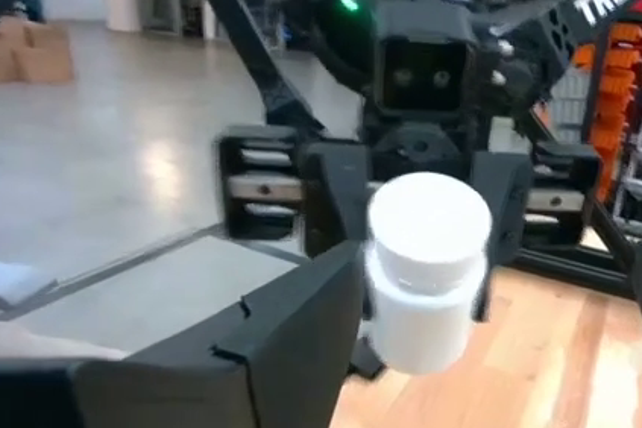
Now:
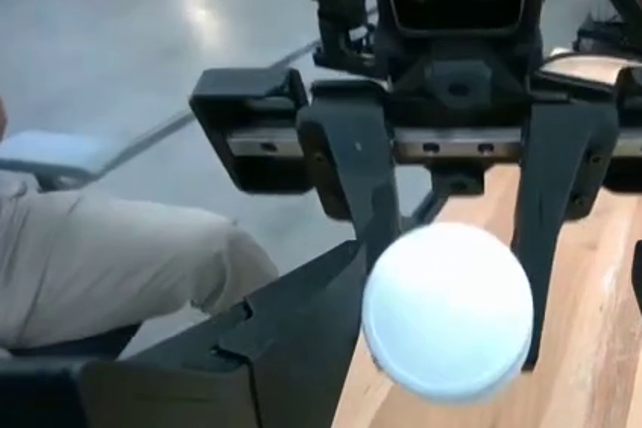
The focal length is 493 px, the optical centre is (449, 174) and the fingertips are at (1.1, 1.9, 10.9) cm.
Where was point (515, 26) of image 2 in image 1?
[457, 111]
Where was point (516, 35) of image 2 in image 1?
[458, 119]
